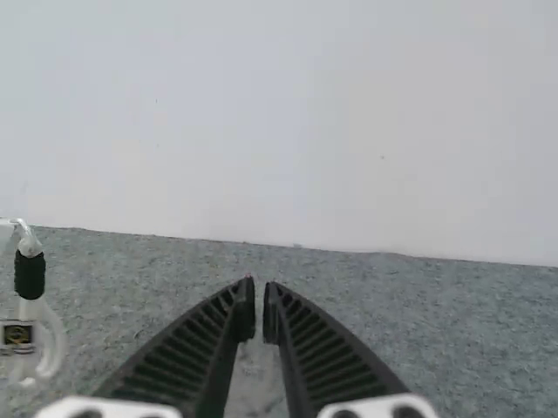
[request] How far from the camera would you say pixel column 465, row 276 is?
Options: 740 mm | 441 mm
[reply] 441 mm
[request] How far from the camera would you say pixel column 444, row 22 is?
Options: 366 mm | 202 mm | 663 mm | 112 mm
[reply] 366 mm
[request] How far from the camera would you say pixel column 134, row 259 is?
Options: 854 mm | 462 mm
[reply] 462 mm
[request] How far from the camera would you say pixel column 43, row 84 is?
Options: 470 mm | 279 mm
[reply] 470 mm
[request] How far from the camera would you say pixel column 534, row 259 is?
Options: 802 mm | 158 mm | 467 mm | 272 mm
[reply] 467 mm
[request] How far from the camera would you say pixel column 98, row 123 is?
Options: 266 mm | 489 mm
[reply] 489 mm
